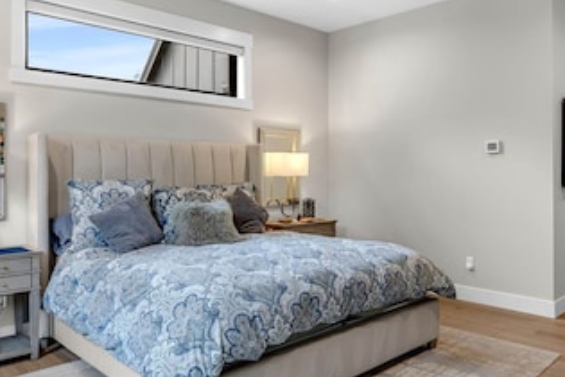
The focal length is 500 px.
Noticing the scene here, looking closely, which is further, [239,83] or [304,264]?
[239,83]

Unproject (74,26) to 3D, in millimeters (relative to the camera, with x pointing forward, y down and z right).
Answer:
(4200, -1346, -1706)

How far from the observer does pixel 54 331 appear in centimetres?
369

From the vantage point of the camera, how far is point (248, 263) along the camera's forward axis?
274cm

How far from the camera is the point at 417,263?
324cm

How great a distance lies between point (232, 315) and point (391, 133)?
3.70 meters

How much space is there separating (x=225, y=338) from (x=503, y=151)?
134 inches

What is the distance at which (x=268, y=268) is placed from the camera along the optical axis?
2.64 metres

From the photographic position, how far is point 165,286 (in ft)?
8.16

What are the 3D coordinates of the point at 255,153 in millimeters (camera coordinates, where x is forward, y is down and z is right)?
(5106, -361, -259)

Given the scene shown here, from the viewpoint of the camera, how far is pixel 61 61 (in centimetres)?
412

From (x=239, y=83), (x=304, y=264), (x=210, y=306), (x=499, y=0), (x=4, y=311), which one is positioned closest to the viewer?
(x=210, y=306)

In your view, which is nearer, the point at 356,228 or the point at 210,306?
the point at 210,306

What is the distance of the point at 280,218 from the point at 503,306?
2442 millimetres

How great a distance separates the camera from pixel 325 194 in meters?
6.11

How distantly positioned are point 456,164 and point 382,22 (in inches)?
72.4

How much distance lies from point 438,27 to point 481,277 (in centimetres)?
252

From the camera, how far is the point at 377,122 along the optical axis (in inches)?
219

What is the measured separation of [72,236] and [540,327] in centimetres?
367

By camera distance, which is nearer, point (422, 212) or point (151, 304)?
point (151, 304)

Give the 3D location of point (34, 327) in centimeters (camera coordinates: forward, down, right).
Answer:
(343, 92, -163)

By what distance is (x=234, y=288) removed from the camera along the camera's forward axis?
2.33 metres

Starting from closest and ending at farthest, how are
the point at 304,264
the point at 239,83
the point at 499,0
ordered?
1. the point at 304,264
2. the point at 499,0
3. the point at 239,83
